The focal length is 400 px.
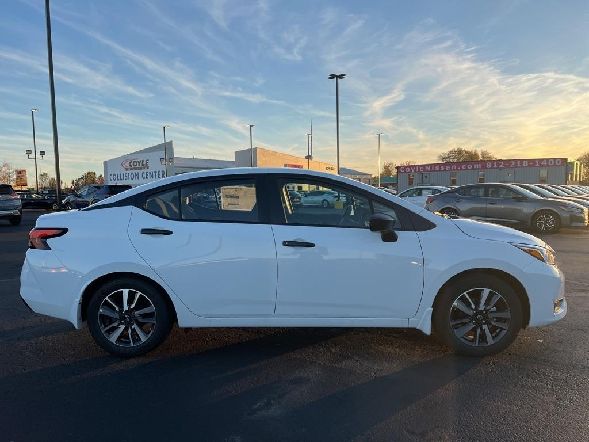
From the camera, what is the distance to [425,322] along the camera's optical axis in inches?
133

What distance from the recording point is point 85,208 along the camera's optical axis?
12.5 feet

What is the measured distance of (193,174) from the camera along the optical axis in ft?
12.4

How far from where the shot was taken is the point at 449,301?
336 cm

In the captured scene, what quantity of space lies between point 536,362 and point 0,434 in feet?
13.0

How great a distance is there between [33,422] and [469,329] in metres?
3.33

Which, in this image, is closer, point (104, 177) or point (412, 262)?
point (412, 262)

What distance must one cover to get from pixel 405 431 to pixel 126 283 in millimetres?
2451

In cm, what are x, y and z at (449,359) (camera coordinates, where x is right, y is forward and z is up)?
(133, 341, -119)

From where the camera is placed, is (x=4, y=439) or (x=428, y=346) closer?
(x=4, y=439)

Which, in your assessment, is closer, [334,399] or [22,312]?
[334,399]

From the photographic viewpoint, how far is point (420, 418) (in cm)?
259

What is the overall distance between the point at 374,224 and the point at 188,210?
1615mm

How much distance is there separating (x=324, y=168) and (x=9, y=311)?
60889mm

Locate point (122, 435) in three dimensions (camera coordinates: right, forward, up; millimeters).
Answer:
(-1057, 2439, -1314)

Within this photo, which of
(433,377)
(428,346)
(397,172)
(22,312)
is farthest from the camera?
(397,172)

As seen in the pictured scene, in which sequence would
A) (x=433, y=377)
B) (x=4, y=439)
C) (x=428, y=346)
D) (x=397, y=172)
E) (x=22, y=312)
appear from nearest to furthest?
(x=4, y=439)
(x=433, y=377)
(x=428, y=346)
(x=22, y=312)
(x=397, y=172)

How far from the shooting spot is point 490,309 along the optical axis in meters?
3.39

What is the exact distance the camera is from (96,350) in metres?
3.71

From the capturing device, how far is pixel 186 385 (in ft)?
9.97

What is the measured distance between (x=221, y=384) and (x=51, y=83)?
1579 centimetres

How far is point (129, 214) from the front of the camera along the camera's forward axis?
3.51 metres

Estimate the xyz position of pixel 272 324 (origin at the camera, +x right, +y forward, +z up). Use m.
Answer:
(-0.19, 3.41, -0.89)
